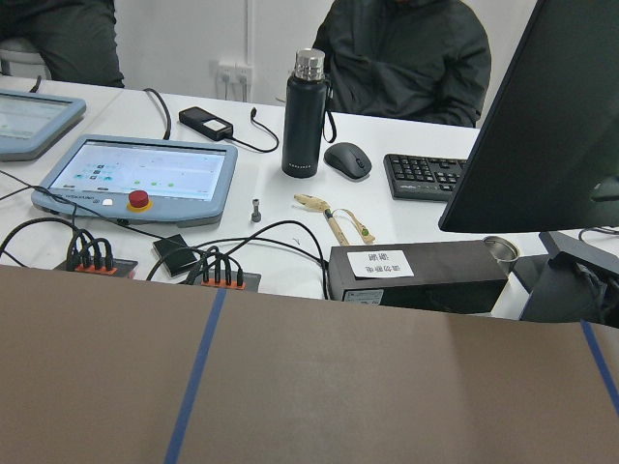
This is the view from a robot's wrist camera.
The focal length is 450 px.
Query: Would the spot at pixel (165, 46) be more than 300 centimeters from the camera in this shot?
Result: no
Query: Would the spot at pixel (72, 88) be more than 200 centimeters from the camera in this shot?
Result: no
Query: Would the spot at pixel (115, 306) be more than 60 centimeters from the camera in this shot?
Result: no
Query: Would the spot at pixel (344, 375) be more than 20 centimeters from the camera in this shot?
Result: yes
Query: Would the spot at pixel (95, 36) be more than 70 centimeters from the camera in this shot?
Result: yes
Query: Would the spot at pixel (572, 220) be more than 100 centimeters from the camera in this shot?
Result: no
